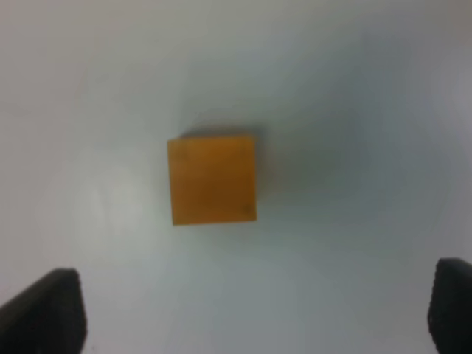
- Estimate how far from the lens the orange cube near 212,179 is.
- 200 mm, roughly.
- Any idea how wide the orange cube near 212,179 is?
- Somewhere near 38 mm.
